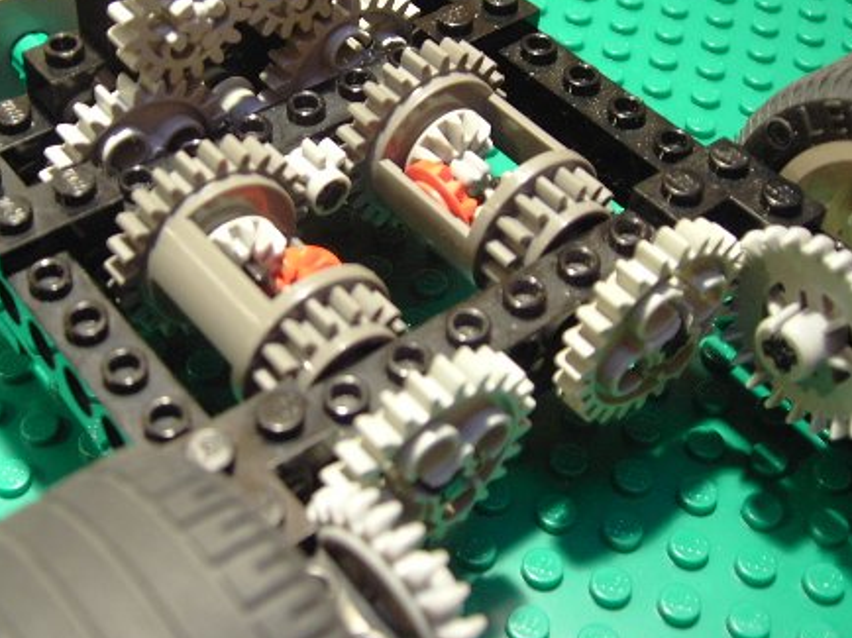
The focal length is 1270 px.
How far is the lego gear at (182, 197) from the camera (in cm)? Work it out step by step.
Edge pixels: (106, 244), (300, 177)
True span ≈ 2.4 cm
Span in the image = sqrt((300 - 106)^2 + (244 - 177)^2) = 205 px
Distance = focal length * true span / span in the image = 1270 * 2.4 / 205 = 14.9 cm
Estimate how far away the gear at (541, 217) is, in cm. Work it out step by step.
Edge pixels: (471, 275), (608, 190)
True span ≈ 1.9 cm
Span in the image = sqrt((608 - 471)^2 + (275 - 190)^2) = 161 px
Distance = focal length * true span / span in the image = 1270 * 1.9 / 161 = 15.0 cm
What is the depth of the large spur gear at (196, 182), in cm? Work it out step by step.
Edge pixels: (106, 244), (300, 177)
True span ≈ 2.4 cm
Span in the image = sqrt((300 - 106)^2 + (244 - 177)^2) = 205 px
Distance = focal length * true span / span in the image = 1270 * 2.4 / 205 = 14.9 cm
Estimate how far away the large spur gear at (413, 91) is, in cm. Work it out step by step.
Edge pixels: (344, 148), (481, 51)
True span ≈ 2.2 cm
Span in the image = sqrt((481 - 344)^2 + (148 - 51)^2) = 168 px
Distance = focal length * true span / span in the image = 1270 * 2.2 / 168 = 16.6 cm
